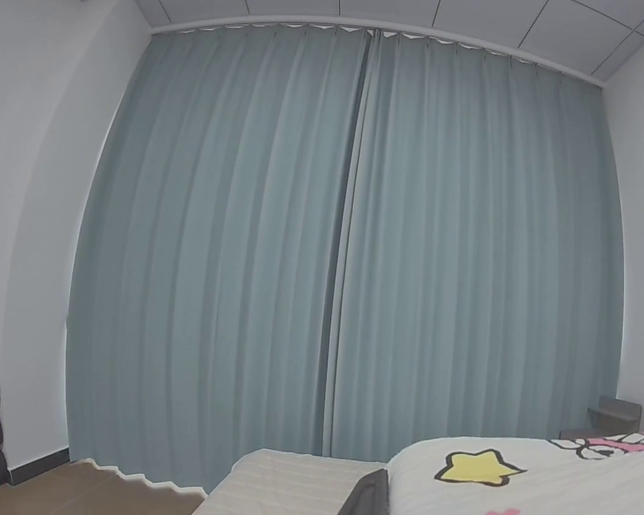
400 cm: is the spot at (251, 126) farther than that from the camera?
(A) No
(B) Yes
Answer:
A
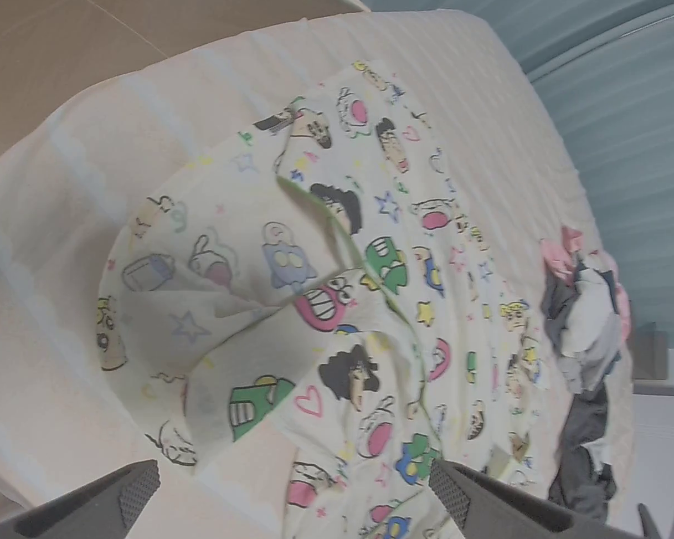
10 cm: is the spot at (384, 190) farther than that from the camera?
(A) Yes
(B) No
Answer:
A
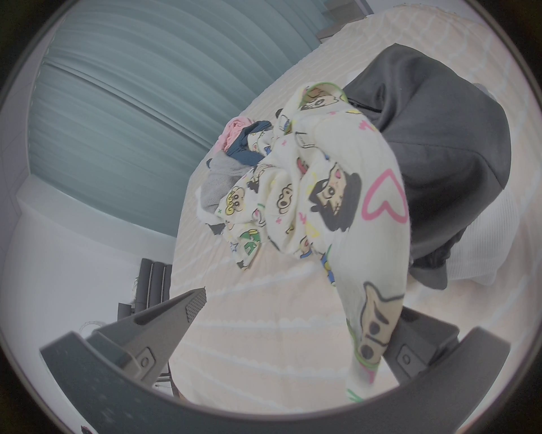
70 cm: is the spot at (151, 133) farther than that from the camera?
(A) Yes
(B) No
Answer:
A
